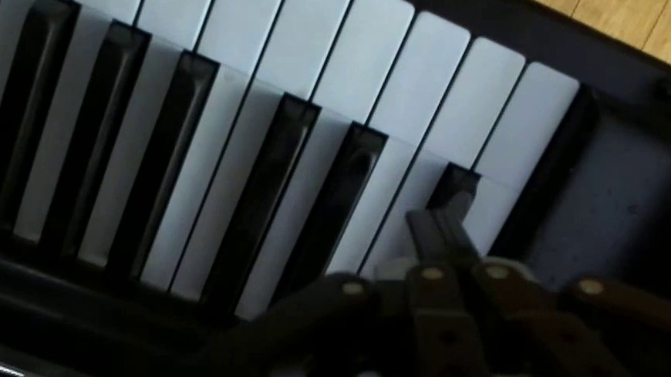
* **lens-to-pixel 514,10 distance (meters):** 0.229
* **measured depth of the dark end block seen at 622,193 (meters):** 0.226
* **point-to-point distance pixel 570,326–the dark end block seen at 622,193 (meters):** 0.146
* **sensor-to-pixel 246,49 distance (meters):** 0.215
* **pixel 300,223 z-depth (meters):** 0.236
